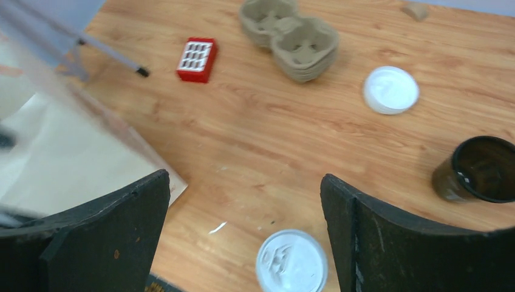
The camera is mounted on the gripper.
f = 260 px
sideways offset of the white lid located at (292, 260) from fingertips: 5 cm right
